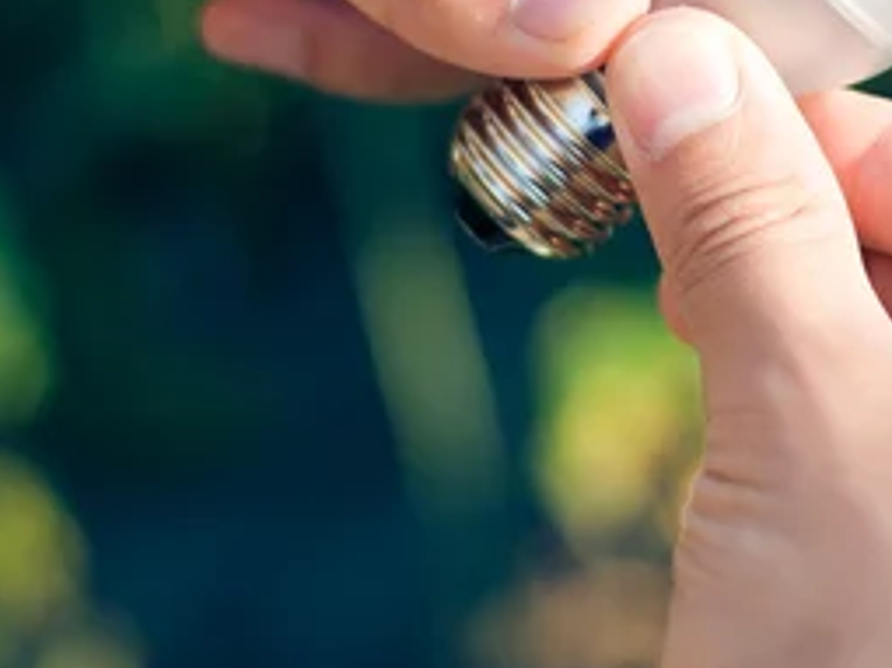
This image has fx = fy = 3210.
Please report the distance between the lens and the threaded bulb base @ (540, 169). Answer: 44 cm
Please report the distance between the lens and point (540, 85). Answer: 45 cm
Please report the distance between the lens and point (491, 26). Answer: 45 cm
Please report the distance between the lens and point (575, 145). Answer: 44 cm
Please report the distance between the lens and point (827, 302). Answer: 42 cm
